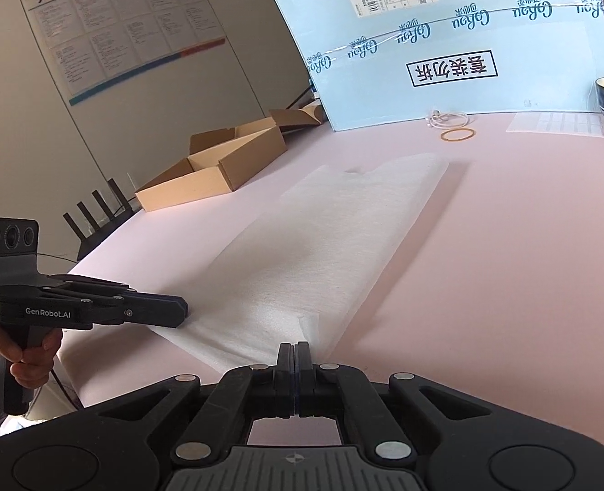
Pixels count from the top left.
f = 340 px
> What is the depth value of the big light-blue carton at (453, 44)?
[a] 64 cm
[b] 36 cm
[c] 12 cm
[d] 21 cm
[b] 36 cm
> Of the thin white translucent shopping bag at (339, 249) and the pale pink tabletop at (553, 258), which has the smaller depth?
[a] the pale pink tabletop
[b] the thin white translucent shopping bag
[a] the pale pink tabletop
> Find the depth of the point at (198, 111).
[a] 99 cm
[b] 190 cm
[b] 190 cm
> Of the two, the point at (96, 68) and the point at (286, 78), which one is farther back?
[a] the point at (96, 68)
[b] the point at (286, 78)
[b] the point at (286, 78)
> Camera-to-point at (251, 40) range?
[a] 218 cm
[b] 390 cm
[a] 218 cm
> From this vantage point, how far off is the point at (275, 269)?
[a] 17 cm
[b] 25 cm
[b] 25 cm
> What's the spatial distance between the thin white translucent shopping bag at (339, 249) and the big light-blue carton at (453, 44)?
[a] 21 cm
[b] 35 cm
[b] 35 cm
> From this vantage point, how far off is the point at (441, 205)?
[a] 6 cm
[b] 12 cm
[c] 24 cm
[c] 24 cm
